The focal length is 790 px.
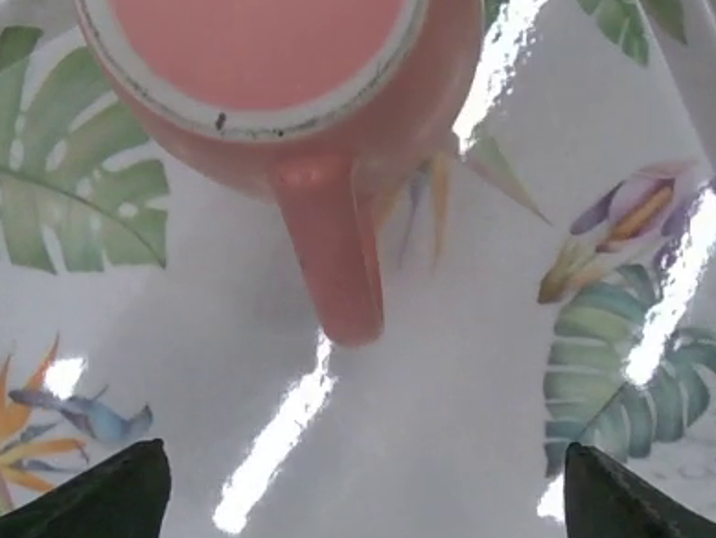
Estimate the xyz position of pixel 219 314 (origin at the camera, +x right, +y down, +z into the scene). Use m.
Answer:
(-0.041, 0.014, 0.241)

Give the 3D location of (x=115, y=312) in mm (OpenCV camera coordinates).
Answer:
(-73, 13, 243)

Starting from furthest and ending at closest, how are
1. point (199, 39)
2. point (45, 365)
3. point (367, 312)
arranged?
point (45, 365), point (367, 312), point (199, 39)

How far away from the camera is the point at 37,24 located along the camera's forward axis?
230 mm

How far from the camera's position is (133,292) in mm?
242

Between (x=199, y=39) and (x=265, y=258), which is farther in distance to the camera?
(x=265, y=258)

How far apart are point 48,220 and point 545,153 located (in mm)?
147

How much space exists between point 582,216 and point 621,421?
64 mm

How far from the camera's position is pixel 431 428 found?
241 millimetres

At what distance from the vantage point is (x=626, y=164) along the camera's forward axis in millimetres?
226

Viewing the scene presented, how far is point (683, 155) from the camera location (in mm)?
225

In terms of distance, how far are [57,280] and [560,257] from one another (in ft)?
0.49

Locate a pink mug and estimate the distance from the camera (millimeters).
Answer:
[260, 13], 127 millimeters

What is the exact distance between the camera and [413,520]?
246 millimetres

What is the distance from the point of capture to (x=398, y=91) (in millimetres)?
132

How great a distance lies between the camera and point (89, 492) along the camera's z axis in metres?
0.11

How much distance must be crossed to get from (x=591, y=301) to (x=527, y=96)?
6.2 cm

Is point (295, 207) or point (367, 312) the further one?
point (367, 312)
